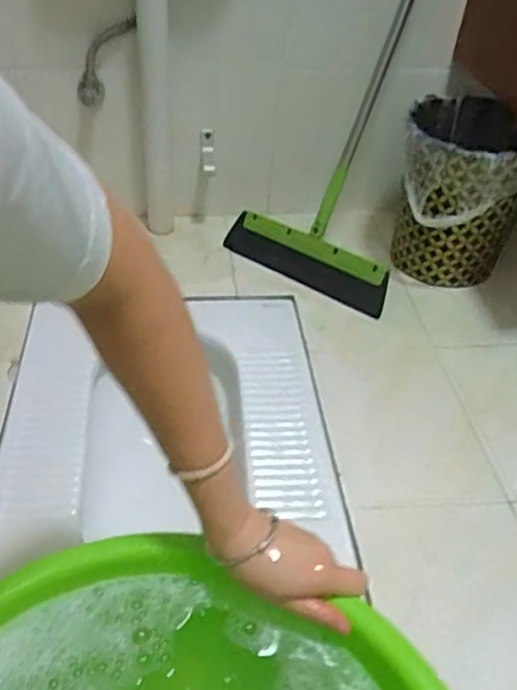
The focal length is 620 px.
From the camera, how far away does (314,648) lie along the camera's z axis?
1.581 feet

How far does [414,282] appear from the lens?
3.703ft

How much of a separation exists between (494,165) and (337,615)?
74.7cm

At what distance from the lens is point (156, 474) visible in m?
1.04

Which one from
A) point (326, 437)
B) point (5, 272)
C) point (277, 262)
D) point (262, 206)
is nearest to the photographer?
point (5, 272)

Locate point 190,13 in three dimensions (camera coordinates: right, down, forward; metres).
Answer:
(-0.115, -0.542, 1.064)

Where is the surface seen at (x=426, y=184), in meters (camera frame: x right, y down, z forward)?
(0.263, -0.250, 1.028)

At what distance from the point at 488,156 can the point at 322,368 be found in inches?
15.55

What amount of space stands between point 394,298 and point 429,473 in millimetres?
362

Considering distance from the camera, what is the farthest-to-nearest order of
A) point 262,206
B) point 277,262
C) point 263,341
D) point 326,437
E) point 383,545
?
point 262,206 > point 277,262 > point 263,341 > point 326,437 > point 383,545

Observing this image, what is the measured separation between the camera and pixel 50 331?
3.003 feet

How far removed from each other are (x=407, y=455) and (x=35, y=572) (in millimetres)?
510

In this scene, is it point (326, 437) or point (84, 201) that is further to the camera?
point (326, 437)

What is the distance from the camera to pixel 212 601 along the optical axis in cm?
50.6

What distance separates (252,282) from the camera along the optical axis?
1.16 m

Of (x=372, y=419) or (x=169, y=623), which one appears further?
(x=372, y=419)

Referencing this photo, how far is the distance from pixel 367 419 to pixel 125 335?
0.52 m

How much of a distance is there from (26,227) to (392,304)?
0.84m

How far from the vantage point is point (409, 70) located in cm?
125.8

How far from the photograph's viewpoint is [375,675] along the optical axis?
46.5 centimetres

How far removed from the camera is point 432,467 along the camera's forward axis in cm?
81.0

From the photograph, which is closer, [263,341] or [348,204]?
[263,341]

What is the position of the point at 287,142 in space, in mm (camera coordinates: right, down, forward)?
(51, -370, 1187)
